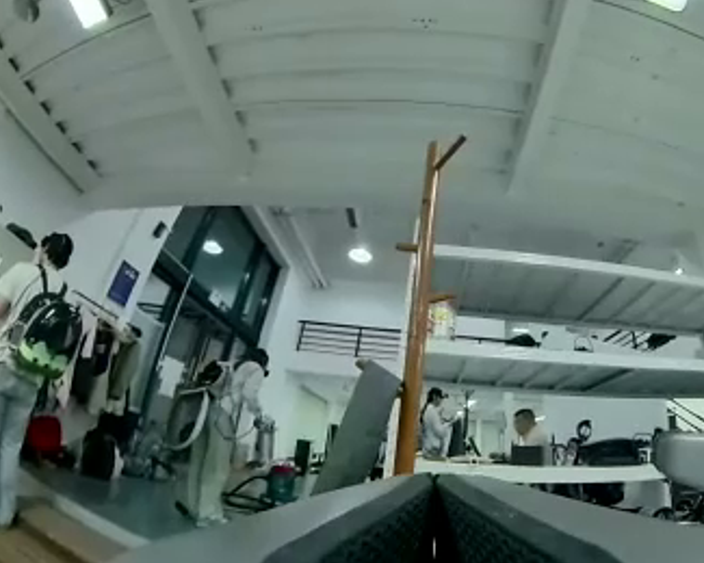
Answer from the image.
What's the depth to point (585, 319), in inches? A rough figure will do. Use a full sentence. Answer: Point (585, 319) has a depth from the camera of 62 inches.
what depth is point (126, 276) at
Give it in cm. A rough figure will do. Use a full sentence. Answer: In camera coordinates, point (126, 276) has a depth of 367 centimeters.
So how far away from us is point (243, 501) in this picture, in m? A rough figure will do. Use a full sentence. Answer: The distance between the lens and point (243, 501) is 3.21 meters.
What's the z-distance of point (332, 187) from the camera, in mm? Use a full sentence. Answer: Point (332, 187) sits 2320 millimeters from the camera.
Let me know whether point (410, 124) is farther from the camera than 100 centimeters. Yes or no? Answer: Yes.
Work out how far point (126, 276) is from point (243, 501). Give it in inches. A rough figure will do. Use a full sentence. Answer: Point (126, 276) and point (243, 501) sit about 113 inches from each other.
